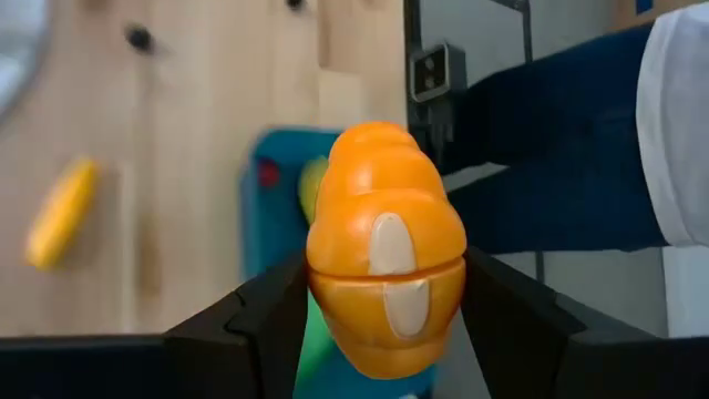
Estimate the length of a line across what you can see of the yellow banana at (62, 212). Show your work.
Actual size ≈ 6.6 cm
Edges: (33, 265), (91, 161)
Size in the image = √((91 - 33)² + (265 - 161)²) = 119 px
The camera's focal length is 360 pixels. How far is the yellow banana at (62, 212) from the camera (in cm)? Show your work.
Distance from the camera = focal length · actual size / size in the image = 360 · 6.6 / 119 = 20.0 cm
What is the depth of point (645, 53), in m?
0.476
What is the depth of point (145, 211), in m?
0.235
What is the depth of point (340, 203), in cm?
9.0
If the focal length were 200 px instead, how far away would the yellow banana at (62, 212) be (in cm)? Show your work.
Distance from the camera = focal length · actual size / size in the image = 200 · 6.6 / 119 = 11.1 cm
